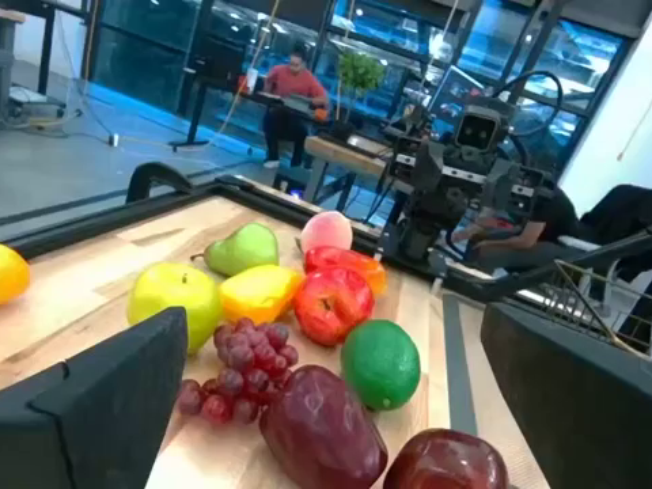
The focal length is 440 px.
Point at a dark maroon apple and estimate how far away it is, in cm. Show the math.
Pixel: (319, 432)
Edges: (280, 463), (363, 408)
Size in the image = √((363 - 280)² + (463 - 408)²) = 100 px
Physical size ≈ 6.3 cm
Depth = focal length × physical size / size in the image = 440 × 6.3 / 100 = 27.7 cm
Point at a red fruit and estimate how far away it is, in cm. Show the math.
Pixel: (334, 300)
Edges: (302, 328), (360, 276)
Size in the image = √((360 - 302)² + (328 - 276)²) = 78 px
Physical size ≈ 8.3 cm
Depth = focal length × physical size / size in the image = 440 × 8.3 / 78 = 46.8 cm
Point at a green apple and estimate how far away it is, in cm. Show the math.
Pixel: (174, 284)
Edges: (136, 283), (216, 323)
Size in the image = √((216 - 136)² + (323 - 283)²) = 89 px
Physical size ≈ 7.2 cm
Depth = focal length × physical size / size in the image = 440 × 7.2 / 89 = 35.6 cm
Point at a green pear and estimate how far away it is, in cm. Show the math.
Pixel: (246, 250)
Edges: (204, 258), (276, 240)
Size in the image = √((276 - 204)² + (258 - 240)²) = 74 px
Physical size ≈ 8.8 cm
Depth = focal length × physical size / size in the image = 440 × 8.8 / 74 = 52.3 cm
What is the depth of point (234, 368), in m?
0.313
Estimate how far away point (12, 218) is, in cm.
221.1
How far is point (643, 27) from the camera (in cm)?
382.9
